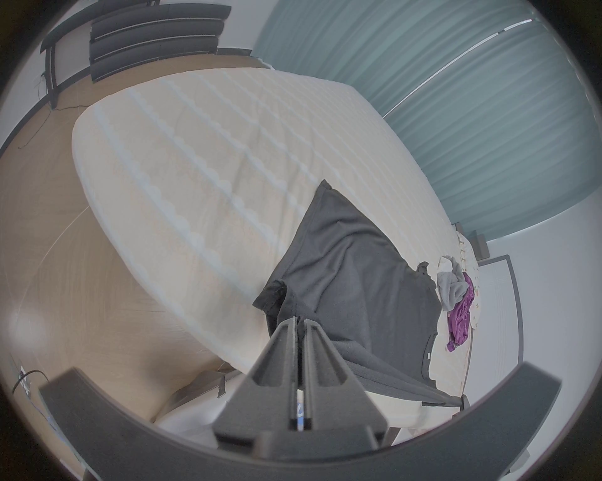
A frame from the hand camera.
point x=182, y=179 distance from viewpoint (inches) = 7.0
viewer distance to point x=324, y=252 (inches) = 10.2
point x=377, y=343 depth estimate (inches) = 10.4
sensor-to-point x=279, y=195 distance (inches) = 10.0
